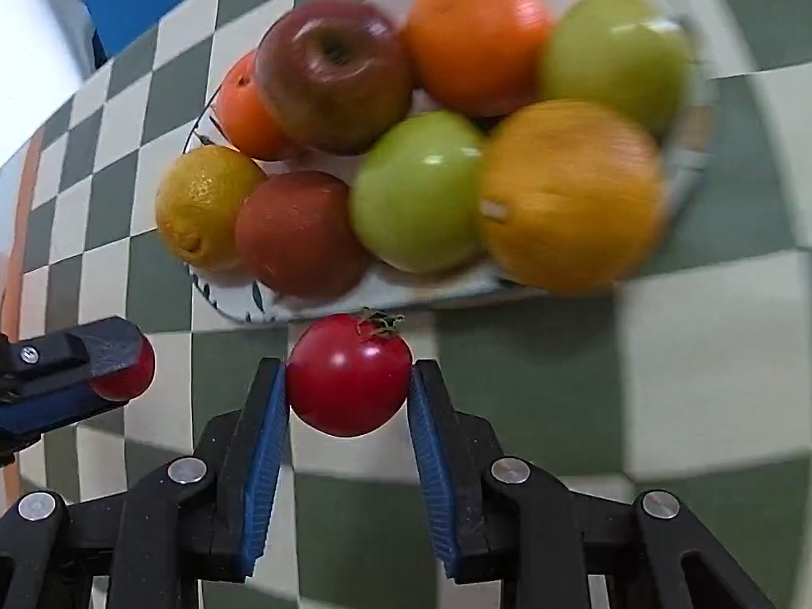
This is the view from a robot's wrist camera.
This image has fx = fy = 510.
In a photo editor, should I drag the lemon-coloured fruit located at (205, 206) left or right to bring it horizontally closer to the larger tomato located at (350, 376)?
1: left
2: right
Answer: 2
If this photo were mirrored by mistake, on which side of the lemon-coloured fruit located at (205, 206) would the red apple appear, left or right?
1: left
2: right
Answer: 1
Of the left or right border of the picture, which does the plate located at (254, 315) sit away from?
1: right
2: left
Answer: 1
